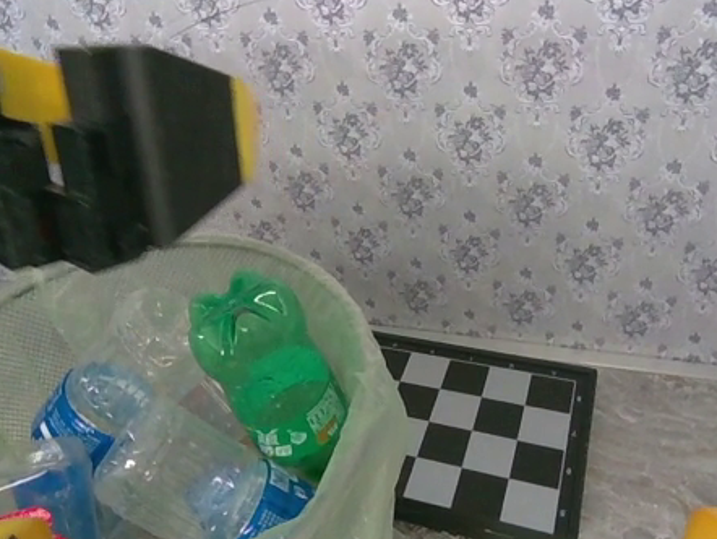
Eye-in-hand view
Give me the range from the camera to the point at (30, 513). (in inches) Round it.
Maybe 12 in.
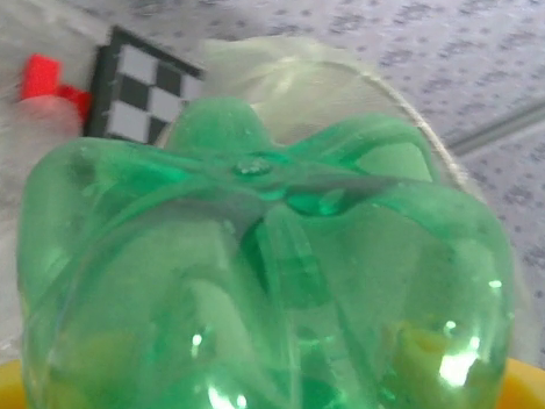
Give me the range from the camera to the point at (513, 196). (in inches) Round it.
Maybe 34 in.
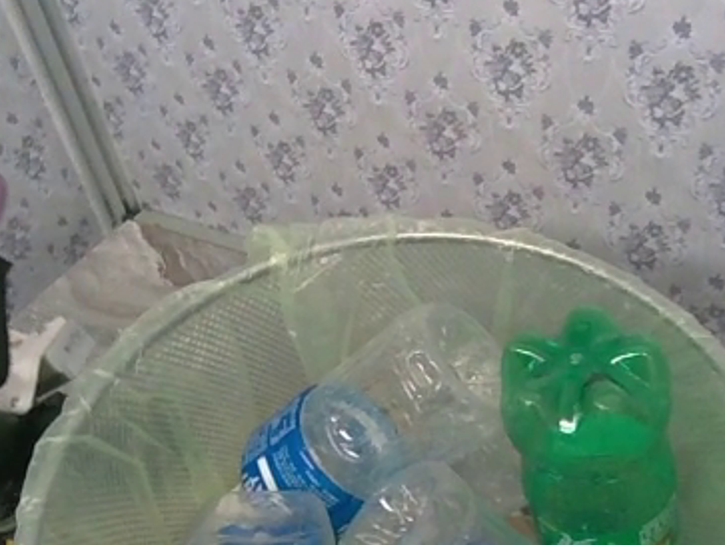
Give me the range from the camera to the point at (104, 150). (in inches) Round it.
Maybe 35 in.
